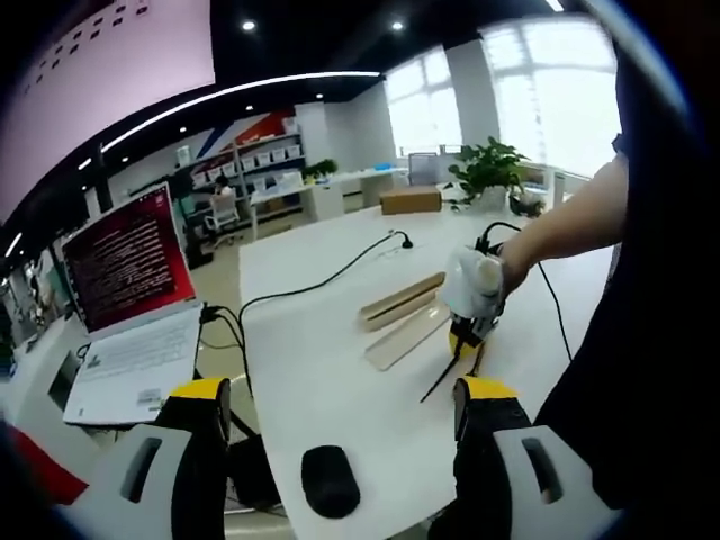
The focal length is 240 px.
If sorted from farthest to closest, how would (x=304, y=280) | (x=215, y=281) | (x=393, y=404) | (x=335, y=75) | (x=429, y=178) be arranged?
(x=335, y=75) > (x=429, y=178) > (x=215, y=281) > (x=304, y=280) > (x=393, y=404)

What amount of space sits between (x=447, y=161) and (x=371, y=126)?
252.5cm

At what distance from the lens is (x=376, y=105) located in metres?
4.09

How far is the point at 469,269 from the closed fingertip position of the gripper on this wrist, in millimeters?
163

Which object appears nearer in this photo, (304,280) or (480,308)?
(480,308)

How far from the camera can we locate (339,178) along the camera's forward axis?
3171mm

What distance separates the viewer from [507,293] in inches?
10.16

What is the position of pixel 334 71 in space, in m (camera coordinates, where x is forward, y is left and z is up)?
(3.233, 0.326, 3.725)

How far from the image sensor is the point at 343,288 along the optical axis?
60.4cm

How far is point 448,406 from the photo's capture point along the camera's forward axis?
27.7 centimetres

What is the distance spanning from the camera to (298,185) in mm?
3200

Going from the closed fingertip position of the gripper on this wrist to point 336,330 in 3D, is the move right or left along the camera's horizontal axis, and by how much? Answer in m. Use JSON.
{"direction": "left", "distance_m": 0.028}

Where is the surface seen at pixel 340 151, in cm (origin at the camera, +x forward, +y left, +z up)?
(534.8, 29.6, 299.6)

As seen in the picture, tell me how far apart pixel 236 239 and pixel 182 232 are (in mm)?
1124

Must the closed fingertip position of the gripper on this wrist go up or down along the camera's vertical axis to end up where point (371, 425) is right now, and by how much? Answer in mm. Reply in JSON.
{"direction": "down", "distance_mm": 158}

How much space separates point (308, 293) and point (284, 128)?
5.58m

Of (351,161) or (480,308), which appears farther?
(351,161)

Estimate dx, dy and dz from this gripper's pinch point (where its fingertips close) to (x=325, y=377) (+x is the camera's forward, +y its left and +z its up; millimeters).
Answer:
(240, 41, -122)

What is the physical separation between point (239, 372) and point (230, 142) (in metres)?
5.20

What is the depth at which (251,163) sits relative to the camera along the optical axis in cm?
462.7

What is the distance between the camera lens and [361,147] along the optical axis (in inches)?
202.77

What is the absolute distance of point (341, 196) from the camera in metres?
3.06

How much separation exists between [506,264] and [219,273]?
335.7 centimetres

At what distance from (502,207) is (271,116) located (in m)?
5.54

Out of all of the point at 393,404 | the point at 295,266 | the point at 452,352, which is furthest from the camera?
the point at 295,266

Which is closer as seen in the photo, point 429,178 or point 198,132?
point 429,178

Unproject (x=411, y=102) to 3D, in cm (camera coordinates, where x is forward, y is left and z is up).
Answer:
(321.3, -100.3, 288.7)
